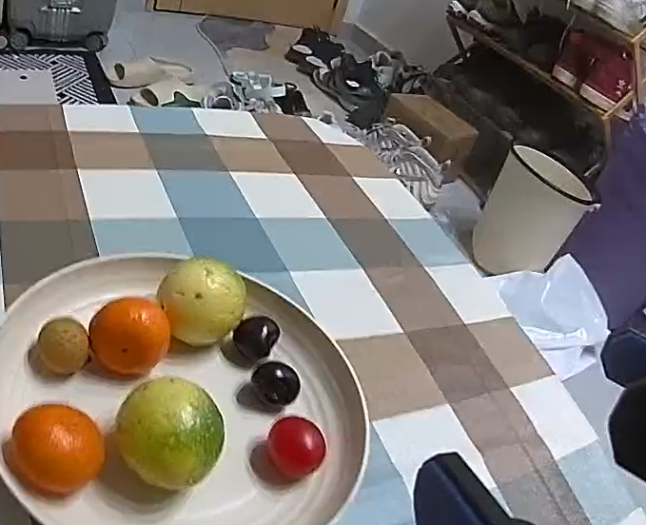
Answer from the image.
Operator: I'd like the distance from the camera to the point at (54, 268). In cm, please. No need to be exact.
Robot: 34cm
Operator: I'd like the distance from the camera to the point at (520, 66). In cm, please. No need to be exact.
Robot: 156cm
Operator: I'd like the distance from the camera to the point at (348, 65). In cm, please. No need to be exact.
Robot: 199cm
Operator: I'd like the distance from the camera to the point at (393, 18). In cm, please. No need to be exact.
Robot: 242cm
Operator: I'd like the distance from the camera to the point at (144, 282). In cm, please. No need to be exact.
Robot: 34cm
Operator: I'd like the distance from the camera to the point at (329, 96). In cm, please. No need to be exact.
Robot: 193cm
